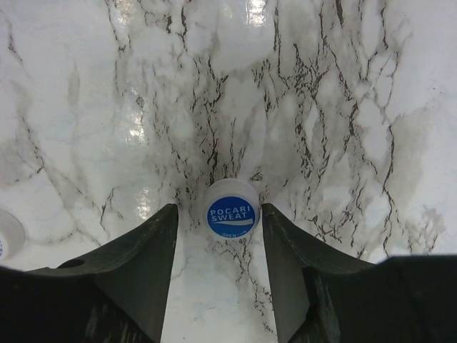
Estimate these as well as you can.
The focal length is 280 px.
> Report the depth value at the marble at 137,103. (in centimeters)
Roughly 13.5 centimeters.
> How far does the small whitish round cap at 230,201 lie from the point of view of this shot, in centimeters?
13.3 centimeters or so.
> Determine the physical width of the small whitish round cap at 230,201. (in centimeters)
Looks like 2.8 centimeters.
